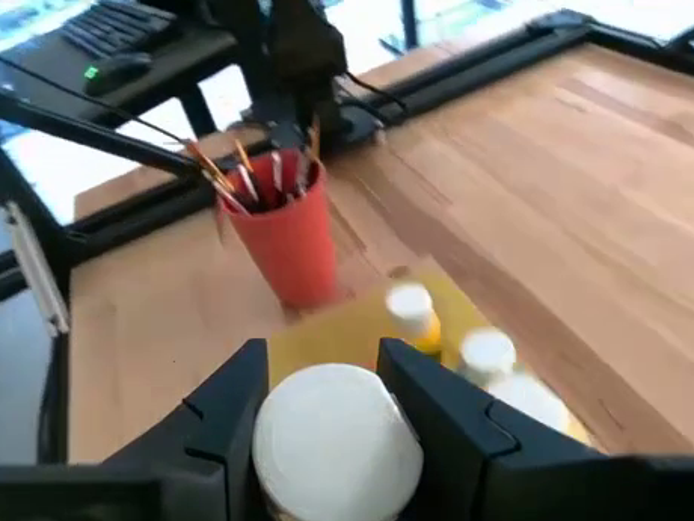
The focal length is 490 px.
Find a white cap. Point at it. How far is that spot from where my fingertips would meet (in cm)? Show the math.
Where the fingertips would meet: pixel (328, 354), depth ≈ 10.9 cm
White cap: pixel (337, 452), depth ≈ 7.5 cm
Ahead = object depth - fingertip depth = 7.5 - 10.9 = -3.4 cm
Right of the fingertips ≈ -0.2 cm
Down from the fingertips ≈ 0.9 cm
Straight-line distance = sqrt(ahead^2 + right^2 + down^2) = sqrt((-3.4)^2 + (-0.2)^2 + 0.9^2) = 3.5 cm
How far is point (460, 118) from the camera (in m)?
0.60
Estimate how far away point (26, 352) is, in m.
1.90
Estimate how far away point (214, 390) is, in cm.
7.7
